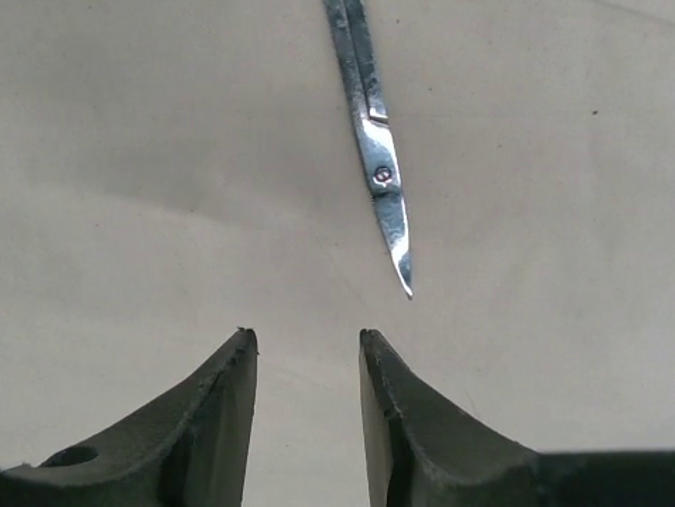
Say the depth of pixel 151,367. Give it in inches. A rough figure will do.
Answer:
8 inches
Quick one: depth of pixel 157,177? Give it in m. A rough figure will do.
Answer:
0.17 metres
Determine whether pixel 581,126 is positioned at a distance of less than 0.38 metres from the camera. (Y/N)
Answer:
Y
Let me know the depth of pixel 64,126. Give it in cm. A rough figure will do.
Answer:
16 centimetres
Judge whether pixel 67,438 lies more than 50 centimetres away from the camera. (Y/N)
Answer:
N
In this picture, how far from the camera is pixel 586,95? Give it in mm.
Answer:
160 millimetres
